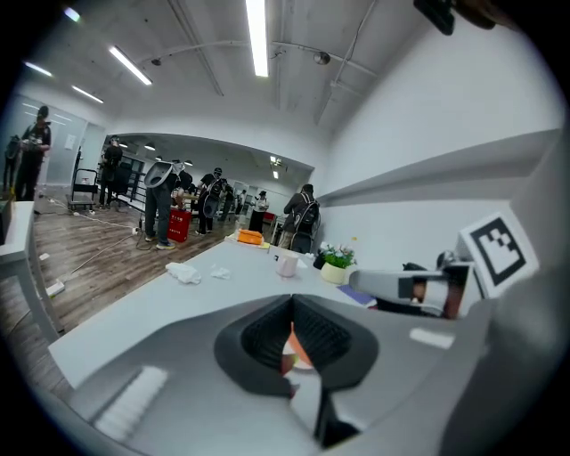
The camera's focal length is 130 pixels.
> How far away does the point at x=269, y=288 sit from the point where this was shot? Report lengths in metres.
0.41 m.
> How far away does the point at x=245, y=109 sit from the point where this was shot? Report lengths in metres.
2.35 m.
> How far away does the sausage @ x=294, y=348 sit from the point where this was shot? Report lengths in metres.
0.21 m.
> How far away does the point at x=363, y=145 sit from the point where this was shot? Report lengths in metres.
1.17 m.
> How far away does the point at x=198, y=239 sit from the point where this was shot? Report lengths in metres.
2.37 m.
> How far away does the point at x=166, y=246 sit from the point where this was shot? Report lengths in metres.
1.60 m.
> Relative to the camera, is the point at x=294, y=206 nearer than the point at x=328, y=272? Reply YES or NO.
NO
